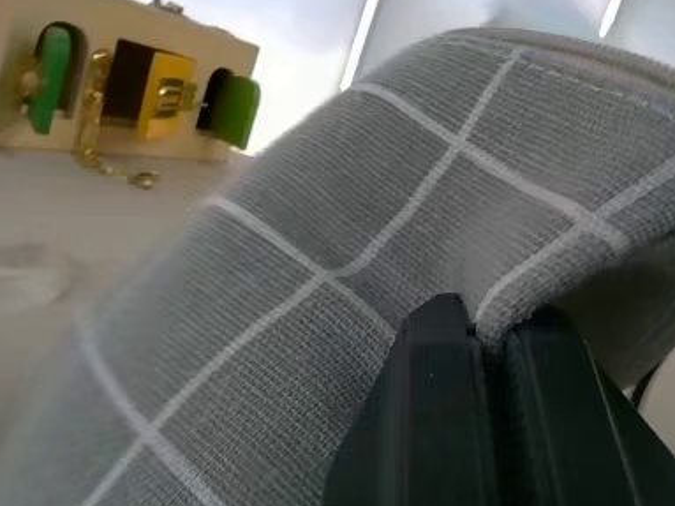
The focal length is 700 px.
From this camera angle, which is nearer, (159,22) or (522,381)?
(522,381)

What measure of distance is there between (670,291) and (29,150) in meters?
0.52

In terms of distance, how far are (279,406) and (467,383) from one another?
3.5 centimetres

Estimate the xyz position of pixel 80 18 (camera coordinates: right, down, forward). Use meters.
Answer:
(-0.186, -0.171, 0.529)

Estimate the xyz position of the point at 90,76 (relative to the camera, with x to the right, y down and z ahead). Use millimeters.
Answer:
(-188, -135, 555)

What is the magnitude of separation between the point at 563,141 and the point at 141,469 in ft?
0.25

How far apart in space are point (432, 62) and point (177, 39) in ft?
1.76

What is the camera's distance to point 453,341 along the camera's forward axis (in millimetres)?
77

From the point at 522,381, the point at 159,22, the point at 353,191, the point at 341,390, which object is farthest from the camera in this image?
the point at 159,22

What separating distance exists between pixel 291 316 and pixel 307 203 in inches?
0.97

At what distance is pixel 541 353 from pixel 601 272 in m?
0.02

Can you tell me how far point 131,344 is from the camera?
4.62 inches

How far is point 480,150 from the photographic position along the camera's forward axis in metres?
0.11

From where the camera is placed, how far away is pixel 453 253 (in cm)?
10.4

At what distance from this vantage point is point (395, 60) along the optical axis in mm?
138

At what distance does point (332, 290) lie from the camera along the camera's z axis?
0.361 ft

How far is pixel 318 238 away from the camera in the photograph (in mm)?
118

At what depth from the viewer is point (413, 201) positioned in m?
0.12

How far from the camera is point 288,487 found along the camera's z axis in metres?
0.09

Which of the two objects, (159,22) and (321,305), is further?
(159,22)

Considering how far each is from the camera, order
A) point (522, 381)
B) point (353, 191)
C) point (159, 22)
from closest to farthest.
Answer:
1. point (522, 381)
2. point (353, 191)
3. point (159, 22)

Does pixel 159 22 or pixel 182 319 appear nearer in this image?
pixel 182 319

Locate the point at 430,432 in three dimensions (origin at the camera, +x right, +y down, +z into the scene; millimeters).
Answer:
(9, 17, 63)
